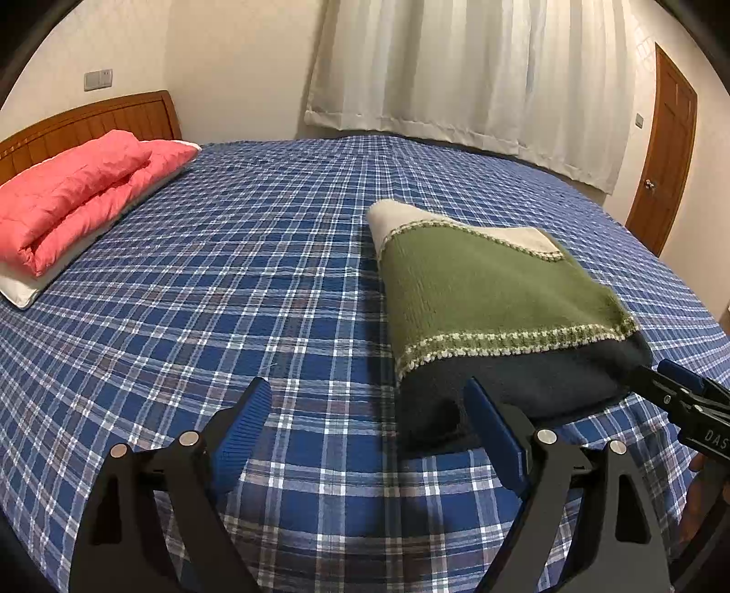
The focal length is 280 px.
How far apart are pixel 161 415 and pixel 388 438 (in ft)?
0.51

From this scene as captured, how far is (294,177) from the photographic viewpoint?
554 millimetres

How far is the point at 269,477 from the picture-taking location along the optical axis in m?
0.13

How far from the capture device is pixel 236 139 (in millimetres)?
1099

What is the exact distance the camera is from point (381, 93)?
3.092 feet

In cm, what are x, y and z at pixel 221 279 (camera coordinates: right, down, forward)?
(-15.2, -2.5, 26.5)

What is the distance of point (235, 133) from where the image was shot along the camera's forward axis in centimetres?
107.7

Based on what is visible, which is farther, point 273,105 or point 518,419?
point 273,105

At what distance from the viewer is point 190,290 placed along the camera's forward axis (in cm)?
24.8

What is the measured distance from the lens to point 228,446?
0.232 feet

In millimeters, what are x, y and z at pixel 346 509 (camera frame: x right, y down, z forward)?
(-10, 109, 118)

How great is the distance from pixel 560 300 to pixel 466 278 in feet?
0.27

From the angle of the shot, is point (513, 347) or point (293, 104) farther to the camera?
point (293, 104)

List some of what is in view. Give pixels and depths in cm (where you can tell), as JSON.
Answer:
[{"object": "white pillow", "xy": [27, 287]}, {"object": "folded pink quilt", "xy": [77, 200]}, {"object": "wooden headboard", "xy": [91, 122]}, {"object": "folded knit sweater", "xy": [493, 292], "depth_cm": 17.6}, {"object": "blue plaid bedspread", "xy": [227, 283], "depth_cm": 26.1}, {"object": "wooden door", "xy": [661, 151]}]

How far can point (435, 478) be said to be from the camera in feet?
0.44

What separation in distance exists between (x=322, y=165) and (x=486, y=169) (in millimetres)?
559

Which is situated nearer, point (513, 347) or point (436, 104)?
point (513, 347)

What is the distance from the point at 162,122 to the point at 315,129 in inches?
28.72
